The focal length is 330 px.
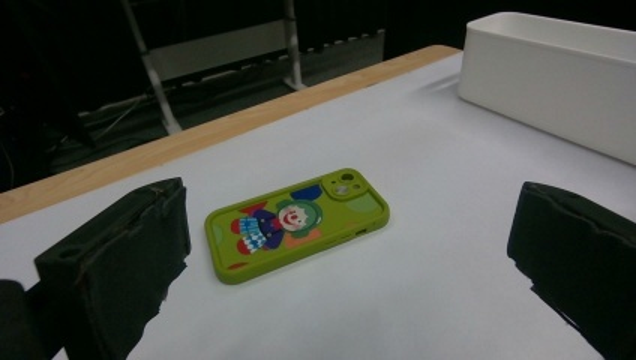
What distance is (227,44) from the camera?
1.650m

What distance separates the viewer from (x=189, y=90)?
2039 millimetres

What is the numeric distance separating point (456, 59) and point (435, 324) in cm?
49.4

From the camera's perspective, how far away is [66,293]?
0.170 feet

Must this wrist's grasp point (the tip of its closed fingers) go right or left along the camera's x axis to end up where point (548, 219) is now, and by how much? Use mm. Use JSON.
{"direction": "right", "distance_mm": 45}

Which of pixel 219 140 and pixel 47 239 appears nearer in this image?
pixel 47 239

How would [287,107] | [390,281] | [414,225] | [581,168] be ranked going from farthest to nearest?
[287,107]
[581,168]
[414,225]
[390,281]

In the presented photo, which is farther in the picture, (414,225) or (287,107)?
(287,107)

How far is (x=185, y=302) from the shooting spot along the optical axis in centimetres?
23.4

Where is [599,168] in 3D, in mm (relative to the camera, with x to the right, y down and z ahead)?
(281, -12, 323)

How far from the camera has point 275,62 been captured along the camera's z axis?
2324mm

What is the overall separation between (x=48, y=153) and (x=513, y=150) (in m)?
1.865

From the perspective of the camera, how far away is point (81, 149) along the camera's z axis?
158.0 centimetres

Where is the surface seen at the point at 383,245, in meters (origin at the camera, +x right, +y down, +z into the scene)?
(0.053, 0.052, 0.265)

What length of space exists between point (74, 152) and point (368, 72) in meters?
1.615

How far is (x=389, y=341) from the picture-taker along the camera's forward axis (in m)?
0.206

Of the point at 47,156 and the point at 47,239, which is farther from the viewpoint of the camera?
the point at 47,156

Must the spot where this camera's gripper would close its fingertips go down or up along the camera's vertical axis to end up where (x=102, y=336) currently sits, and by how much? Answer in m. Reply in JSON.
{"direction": "down", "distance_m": 0.019}

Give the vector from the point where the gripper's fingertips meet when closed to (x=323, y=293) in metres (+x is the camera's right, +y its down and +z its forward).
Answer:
(-0.006, 0.073, 0.121)

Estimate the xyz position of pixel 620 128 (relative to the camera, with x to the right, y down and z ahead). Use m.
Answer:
(0.293, -0.051, 0.314)

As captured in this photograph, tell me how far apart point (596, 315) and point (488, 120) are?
0.383m

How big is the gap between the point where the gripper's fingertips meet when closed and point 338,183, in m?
0.194

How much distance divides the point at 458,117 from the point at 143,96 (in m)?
1.962

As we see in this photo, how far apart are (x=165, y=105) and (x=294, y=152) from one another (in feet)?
4.803

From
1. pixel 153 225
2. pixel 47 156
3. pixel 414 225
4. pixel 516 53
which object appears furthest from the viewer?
pixel 47 156

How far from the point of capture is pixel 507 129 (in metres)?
0.385

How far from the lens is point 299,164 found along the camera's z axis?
35.4cm
